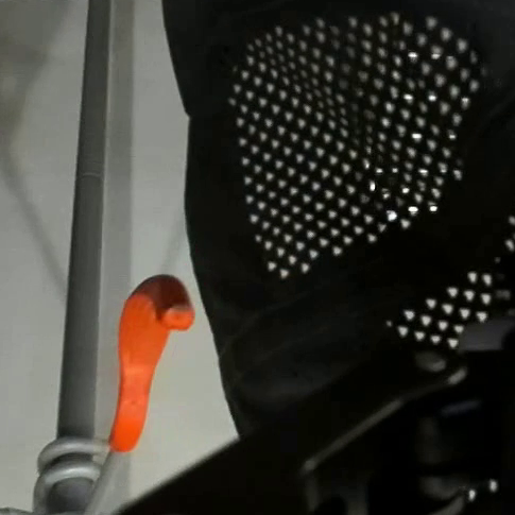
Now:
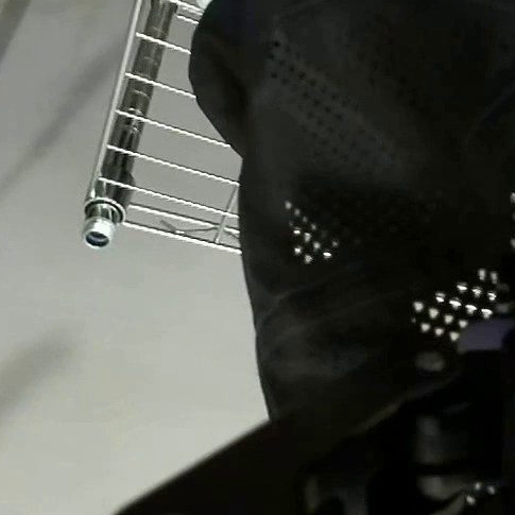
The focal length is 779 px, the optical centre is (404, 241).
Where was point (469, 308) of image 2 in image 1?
moved
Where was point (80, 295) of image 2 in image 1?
hidden
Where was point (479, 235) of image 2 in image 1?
moved
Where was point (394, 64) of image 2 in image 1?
moved
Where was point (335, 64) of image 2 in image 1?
moved
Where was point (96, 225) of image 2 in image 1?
hidden
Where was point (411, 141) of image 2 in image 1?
moved
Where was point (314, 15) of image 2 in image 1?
moved
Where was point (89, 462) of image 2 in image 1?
hidden
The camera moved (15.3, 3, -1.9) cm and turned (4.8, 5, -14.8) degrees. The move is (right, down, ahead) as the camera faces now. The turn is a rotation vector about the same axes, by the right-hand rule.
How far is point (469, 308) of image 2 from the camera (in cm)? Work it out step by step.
In image 1: it moved, so can't triangulate
Estimated depth ≈ 15.0 cm
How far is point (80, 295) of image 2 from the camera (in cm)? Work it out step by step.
In image 1: hidden, so can't triangulate
Estimated depth ≈ 88.9 cm
